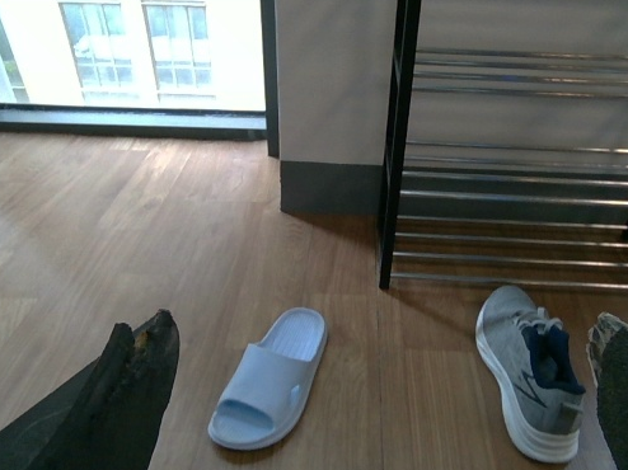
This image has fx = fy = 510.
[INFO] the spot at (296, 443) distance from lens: 63.5 centimetres
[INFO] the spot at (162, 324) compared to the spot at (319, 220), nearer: the spot at (162, 324)
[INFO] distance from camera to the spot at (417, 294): 82.7 centimetres
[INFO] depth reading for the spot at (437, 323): 77.7 centimetres
